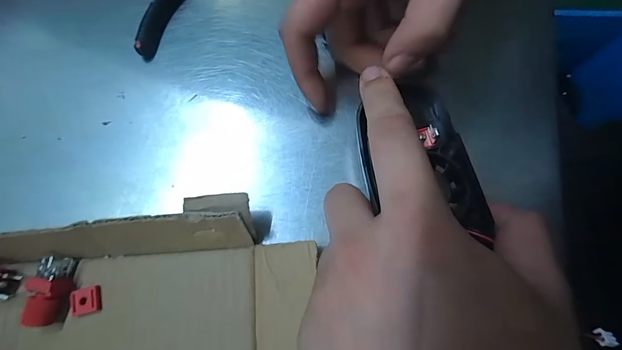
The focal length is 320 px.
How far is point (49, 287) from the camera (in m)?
0.160
